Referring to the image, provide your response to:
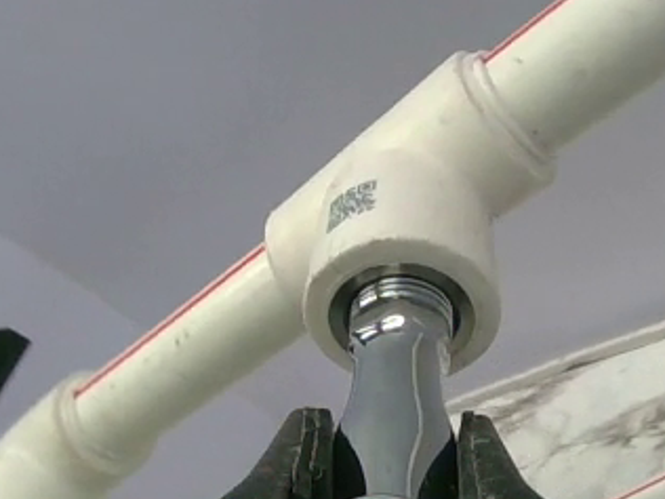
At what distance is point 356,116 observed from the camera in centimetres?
59.7

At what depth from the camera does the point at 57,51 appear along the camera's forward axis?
0.636 m

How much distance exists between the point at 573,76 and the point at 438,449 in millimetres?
76

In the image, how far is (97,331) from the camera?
2.747ft

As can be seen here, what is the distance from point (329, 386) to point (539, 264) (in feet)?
0.990

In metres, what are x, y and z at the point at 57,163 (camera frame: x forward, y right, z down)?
(0.725, -0.225, -0.070)

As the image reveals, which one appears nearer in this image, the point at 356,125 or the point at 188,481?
the point at 356,125

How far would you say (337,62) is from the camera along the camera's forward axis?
56.8 cm

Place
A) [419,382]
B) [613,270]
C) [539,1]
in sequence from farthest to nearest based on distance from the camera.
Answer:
[613,270] → [539,1] → [419,382]

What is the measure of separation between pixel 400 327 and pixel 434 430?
23 millimetres

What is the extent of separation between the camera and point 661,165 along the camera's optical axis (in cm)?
54.6

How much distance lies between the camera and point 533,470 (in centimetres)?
64.8

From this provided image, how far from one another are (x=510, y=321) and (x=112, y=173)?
1.170ft

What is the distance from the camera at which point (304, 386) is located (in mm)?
874

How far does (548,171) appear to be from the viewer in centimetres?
16.6

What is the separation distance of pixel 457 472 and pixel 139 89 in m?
0.560

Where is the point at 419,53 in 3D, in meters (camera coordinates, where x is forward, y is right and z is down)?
(0.544, 0.058, -0.126)

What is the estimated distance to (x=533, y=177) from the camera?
0.164 metres

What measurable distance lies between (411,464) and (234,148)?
54.9 cm

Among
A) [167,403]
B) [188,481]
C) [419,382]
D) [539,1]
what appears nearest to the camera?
[419,382]

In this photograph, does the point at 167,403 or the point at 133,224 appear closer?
the point at 167,403

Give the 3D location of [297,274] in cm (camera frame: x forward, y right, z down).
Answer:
(18.8, -0.7, 0.6)

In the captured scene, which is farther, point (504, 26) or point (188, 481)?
point (188, 481)
